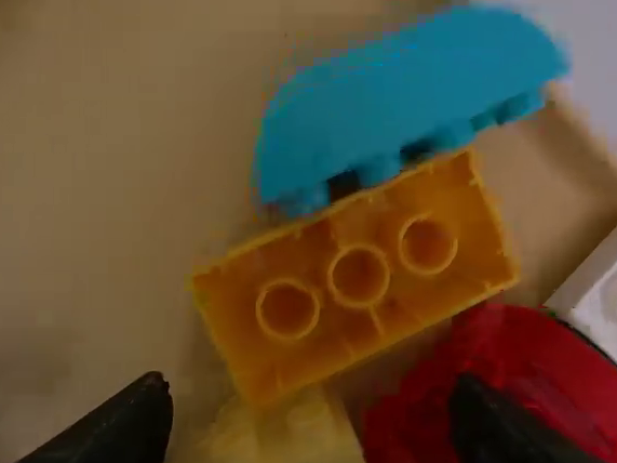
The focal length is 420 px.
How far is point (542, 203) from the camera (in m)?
0.118
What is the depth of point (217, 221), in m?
0.108
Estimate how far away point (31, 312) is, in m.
0.105
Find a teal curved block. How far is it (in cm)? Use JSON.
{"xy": [415, 92], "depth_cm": 8.0}
